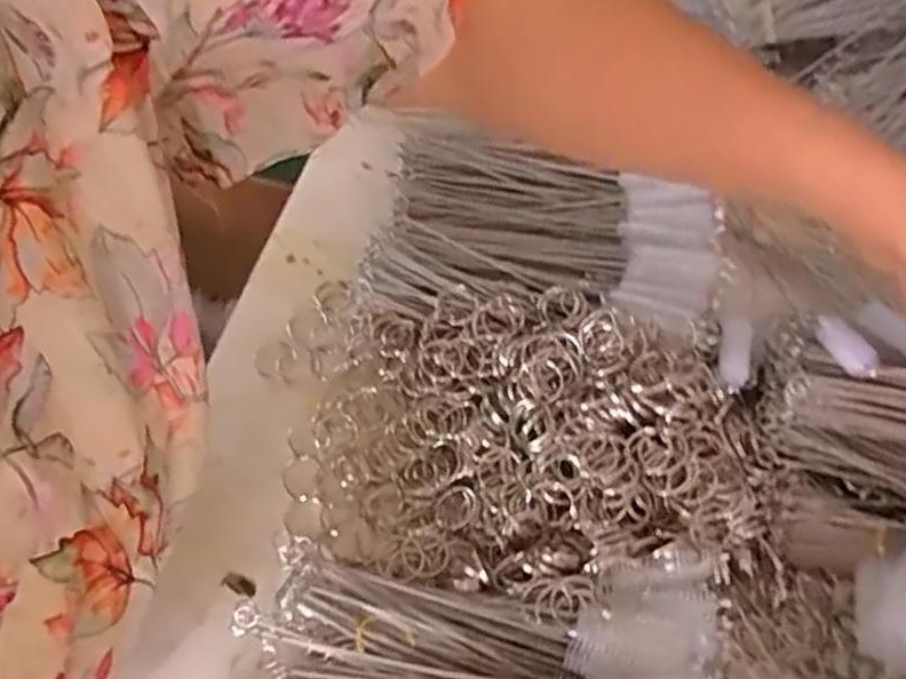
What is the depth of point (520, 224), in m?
0.470
